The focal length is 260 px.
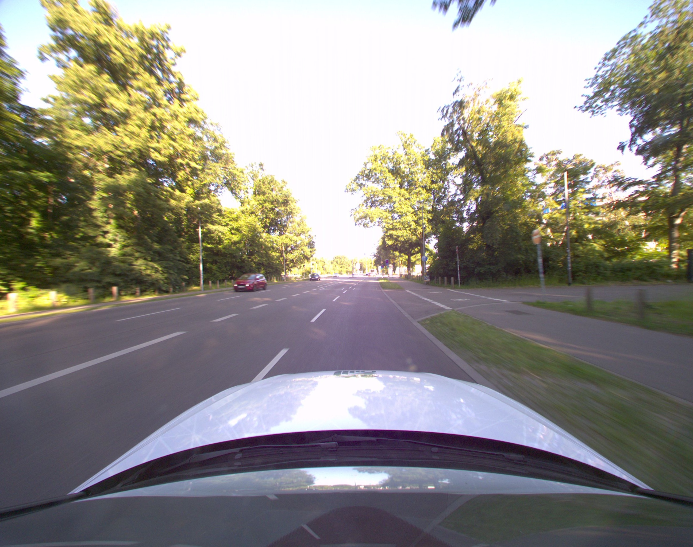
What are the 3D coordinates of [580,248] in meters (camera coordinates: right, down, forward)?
(18.53, -1.89, 20.96)

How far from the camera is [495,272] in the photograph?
72.3 feet

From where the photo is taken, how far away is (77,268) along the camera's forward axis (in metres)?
16.7

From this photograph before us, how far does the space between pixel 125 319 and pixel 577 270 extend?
2649 centimetres

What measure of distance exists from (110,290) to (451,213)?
26.2 m

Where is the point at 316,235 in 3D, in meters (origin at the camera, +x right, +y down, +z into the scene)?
(-7.94, -8.14, 59.20)

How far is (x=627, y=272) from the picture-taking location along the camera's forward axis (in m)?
18.1

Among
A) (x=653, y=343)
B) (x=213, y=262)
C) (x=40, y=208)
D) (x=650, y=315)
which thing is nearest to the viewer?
(x=653, y=343)

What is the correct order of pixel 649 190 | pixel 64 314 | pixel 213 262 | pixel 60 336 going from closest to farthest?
pixel 60 336, pixel 64 314, pixel 649 190, pixel 213 262

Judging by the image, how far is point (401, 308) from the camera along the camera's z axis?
1091 centimetres

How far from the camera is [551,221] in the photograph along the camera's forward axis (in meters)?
22.5

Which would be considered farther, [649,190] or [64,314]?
[649,190]

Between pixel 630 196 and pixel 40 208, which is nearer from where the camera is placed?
pixel 40 208

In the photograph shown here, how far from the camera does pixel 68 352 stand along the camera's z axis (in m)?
5.02

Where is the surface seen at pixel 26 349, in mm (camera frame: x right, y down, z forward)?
(-6600, 1555, 5269)

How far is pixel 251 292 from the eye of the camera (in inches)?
791

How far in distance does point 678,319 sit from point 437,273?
60.5ft

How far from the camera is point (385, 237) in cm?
4196

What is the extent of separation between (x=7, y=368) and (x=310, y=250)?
5275 cm

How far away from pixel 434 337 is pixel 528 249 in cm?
1709

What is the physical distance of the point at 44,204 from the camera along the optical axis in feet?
58.8

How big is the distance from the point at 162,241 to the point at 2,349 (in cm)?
2076
